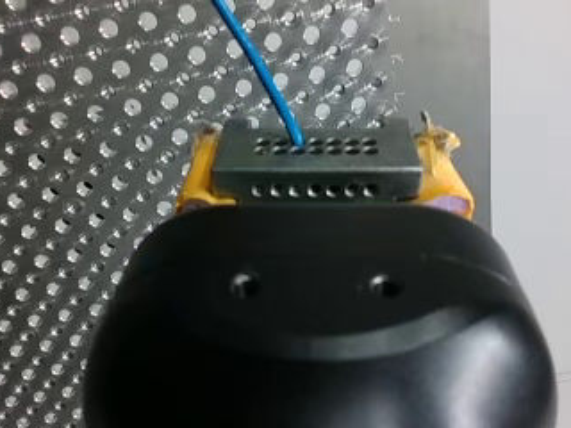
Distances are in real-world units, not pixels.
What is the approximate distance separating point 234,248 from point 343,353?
0.085 feet

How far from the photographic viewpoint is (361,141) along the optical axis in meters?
0.128

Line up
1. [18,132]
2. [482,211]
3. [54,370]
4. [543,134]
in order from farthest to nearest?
[543,134] → [54,370] → [482,211] → [18,132]

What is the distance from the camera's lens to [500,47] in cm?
41.3

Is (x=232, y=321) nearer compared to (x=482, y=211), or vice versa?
(x=232, y=321)

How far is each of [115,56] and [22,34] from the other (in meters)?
0.046

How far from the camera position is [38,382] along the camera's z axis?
367mm

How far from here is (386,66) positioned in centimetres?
28.7

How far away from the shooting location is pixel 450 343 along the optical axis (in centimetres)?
7.2

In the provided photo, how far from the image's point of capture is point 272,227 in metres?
0.091

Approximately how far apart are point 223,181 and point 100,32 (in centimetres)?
19.3

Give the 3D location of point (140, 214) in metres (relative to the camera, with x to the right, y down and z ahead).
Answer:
(-0.086, 0.001, 0.317)

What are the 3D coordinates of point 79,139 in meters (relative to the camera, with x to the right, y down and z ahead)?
(-0.113, -0.041, 0.297)

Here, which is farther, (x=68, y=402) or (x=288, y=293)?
(x=68, y=402)

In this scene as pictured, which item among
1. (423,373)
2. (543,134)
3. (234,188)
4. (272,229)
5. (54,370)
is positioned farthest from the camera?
(543,134)

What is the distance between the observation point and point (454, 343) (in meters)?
0.072

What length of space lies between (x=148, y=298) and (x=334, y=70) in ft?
0.758

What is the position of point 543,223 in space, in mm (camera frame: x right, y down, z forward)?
(255, 10, 526)

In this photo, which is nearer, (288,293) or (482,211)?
(288,293)

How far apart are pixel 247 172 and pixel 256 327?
0.053 metres

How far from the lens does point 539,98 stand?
0.450m

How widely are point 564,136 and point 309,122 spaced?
29.6 centimetres

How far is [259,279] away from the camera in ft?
0.262
